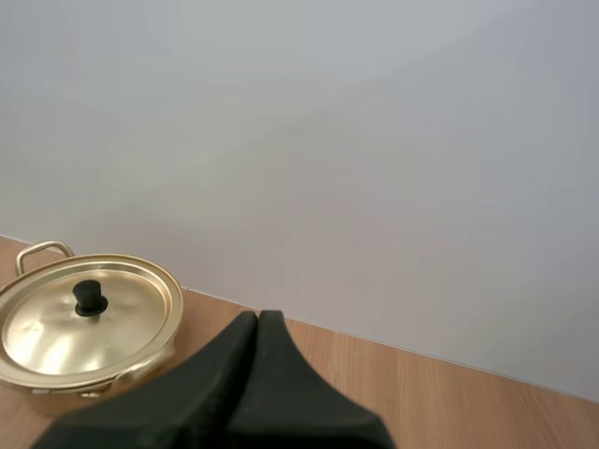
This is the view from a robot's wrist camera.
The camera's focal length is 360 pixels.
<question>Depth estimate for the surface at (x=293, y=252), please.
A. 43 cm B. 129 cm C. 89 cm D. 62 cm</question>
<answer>A. 43 cm</answer>
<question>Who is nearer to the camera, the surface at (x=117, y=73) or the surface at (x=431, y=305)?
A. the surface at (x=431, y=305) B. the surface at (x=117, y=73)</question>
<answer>B. the surface at (x=117, y=73)</answer>
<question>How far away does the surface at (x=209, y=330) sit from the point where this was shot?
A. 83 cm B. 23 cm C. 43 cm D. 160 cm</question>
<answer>C. 43 cm</answer>
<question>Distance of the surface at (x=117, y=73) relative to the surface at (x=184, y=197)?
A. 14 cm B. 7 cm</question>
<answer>A. 14 cm</answer>
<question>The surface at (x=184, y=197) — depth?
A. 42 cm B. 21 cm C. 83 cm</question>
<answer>A. 42 cm</answer>
